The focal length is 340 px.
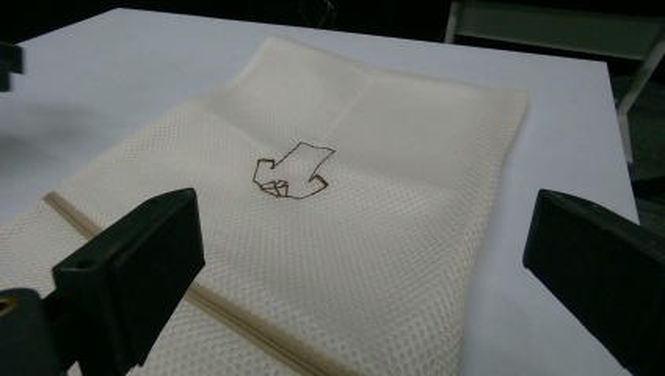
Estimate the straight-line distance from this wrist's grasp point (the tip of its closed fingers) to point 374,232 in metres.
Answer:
0.114

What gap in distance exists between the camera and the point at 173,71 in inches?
16.19

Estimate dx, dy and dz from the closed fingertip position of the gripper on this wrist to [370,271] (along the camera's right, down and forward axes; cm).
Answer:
(1.4, 4.3, 8.9)

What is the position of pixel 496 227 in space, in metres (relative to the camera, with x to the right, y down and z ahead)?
(0.108, 0.026, 0.223)

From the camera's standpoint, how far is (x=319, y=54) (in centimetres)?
38.6

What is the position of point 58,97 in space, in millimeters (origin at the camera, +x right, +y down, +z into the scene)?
(-303, -100, 376)

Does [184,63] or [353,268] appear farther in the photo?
[184,63]

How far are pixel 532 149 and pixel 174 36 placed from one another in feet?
1.592

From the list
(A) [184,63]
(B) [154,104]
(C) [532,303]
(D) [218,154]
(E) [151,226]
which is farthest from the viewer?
(A) [184,63]

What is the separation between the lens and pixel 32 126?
33.7cm

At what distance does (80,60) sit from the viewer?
447mm

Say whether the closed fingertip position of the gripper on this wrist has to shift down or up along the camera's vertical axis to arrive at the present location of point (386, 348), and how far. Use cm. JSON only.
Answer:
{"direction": "down", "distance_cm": 7.4}

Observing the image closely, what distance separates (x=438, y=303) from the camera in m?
0.182

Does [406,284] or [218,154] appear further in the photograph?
[218,154]

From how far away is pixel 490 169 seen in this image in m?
0.260

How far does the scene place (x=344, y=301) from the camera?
0.188 metres

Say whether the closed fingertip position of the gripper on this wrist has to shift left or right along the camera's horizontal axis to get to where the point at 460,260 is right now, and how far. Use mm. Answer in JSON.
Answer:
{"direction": "right", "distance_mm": 68}

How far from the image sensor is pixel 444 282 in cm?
19.1

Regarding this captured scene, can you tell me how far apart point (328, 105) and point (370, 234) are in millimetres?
159

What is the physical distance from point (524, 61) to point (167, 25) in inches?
20.02

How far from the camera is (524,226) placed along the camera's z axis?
22.3 cm

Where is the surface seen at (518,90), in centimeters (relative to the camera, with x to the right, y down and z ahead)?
(18.7, -9.8, 34.1)

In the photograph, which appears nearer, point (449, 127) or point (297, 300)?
point (297, 300)

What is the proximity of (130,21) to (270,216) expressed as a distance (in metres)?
0.514

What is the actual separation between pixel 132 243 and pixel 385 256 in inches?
6.43

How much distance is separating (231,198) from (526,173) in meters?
0.222

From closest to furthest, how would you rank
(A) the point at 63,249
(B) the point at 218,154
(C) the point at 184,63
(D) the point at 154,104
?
(A) the point at 63,249, (B) the point at 218,154, (D) the point at 154,104, (C) the point at 184,63
